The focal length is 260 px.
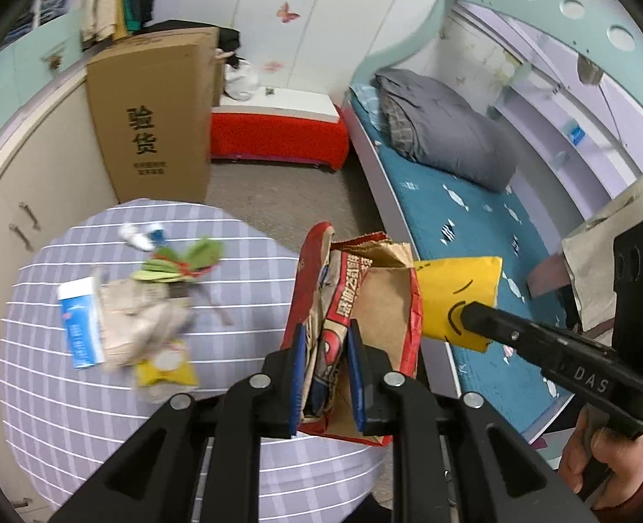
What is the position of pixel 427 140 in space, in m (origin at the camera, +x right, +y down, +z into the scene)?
(0.481, -0.552, 1.028)

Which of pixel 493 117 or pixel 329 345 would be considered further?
pixel 493 117

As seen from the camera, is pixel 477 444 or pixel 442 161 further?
pixel 442 161

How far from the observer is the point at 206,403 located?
0.234ft

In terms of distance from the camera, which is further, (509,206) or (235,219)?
(509,206)

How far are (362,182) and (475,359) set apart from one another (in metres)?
1.265

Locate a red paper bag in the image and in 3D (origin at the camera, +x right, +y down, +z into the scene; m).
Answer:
[377,295], at (0.028, 0.017, 0.128)

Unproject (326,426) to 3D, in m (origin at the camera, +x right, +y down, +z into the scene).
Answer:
(0.002, 0.077, 0.105)

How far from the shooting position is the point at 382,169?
1.092 metres

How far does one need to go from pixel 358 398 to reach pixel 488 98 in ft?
7.393

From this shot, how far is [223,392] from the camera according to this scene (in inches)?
9.81

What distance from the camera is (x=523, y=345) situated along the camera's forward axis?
0.092 meters

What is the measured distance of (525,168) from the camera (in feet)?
4.437

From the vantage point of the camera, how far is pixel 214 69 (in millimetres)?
801

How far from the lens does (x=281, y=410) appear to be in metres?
0.070

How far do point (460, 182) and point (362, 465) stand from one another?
54.03 inches

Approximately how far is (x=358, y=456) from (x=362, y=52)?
1740mm

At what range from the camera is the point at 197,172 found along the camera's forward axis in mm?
967
